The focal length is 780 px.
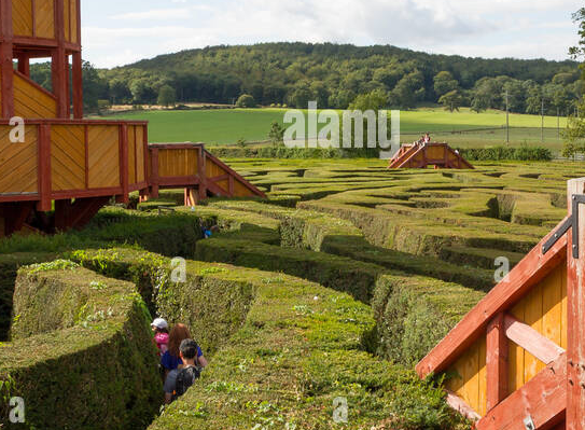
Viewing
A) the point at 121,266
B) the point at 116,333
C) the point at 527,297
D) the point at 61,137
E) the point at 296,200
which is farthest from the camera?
the point at 296,200

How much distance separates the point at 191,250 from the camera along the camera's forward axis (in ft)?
58.5

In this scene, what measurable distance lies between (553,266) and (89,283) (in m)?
6.79

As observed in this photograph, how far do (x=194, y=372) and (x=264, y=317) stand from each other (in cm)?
105

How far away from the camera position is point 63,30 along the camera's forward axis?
57.0 ft

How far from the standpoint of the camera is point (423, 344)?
10.1 metres

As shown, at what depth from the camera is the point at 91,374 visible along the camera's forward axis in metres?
8.20

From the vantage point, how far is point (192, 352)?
31.9 feet

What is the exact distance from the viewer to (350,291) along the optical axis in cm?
1237

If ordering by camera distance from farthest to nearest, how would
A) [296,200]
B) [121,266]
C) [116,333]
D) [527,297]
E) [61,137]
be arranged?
[296,200] > [61,137] > [121,266] > [116,333] > [527,297]

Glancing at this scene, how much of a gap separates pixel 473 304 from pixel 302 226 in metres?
8.51

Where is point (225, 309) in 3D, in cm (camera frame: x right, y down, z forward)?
(-95, 137, 1144)

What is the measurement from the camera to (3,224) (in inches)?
641

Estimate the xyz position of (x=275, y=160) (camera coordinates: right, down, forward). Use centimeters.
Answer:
(-118, -400, 5651)

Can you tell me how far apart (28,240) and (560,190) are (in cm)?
1903

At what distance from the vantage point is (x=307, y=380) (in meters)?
7.38

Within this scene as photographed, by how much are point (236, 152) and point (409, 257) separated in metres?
55.4

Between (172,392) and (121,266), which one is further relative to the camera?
(121,266)

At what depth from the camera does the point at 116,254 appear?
13.6 m

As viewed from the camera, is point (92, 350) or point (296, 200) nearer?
point (92, 350)

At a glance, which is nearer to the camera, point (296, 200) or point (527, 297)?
point (527, 297)

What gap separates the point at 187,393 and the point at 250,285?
13.8ft

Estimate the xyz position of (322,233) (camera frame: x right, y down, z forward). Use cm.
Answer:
(67, 39, 1681)
